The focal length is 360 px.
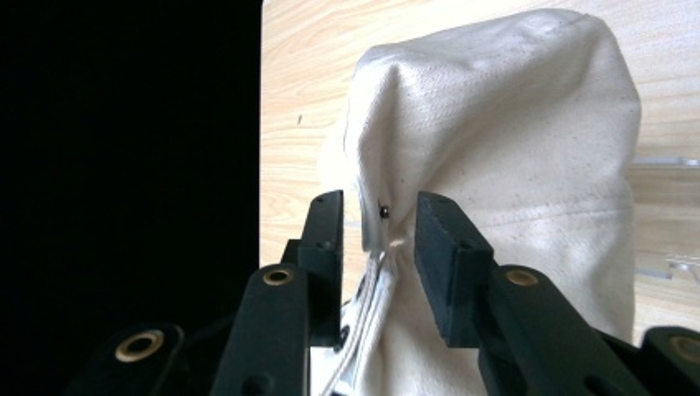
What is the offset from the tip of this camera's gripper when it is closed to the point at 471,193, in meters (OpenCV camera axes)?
(0.044, -0.008, 0.044)

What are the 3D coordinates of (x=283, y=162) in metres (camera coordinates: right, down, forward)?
(-0.104, -0.055, 0.566)

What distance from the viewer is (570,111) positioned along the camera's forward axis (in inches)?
5.70

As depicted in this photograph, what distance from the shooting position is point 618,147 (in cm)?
13.8

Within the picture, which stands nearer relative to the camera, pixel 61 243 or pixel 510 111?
pixel 510 111

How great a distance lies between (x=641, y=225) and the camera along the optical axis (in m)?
0.254

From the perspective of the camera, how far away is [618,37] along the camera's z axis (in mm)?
260

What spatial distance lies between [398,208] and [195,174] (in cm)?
64.1

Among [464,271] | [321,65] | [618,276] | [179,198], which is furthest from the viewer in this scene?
[179,198]

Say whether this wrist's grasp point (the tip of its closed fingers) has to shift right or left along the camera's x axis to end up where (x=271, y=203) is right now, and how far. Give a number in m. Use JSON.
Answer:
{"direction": "left", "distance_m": 0.137}

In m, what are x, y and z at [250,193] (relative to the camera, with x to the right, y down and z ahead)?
(-0.208, -0.008, 0.752)

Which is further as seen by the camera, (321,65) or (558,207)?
(321,65)

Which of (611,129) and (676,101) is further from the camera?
(676,101)

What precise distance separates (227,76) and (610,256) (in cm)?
71.5

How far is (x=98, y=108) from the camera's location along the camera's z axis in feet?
1.895

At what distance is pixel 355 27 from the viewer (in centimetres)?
44.4

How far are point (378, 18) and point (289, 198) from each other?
0.925ft

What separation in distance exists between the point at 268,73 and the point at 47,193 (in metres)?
0.389

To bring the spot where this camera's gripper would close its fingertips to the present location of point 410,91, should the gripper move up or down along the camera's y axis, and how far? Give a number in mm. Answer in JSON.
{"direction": "up", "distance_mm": 42}

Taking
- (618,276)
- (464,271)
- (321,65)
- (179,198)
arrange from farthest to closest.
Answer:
1. (179,198)
2. (321,65)
3. (618,276)
4. (464,271)

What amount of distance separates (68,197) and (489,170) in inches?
25.67

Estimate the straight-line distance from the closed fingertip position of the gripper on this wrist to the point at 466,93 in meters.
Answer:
0.059

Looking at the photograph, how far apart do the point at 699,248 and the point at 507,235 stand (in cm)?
18.2

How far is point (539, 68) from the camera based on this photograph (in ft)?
0.465

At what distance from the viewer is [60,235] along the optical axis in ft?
1.849

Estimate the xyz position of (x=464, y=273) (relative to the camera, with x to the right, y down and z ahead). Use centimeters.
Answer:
(2.4, 1.6, 7.5)

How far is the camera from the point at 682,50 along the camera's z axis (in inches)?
9.29
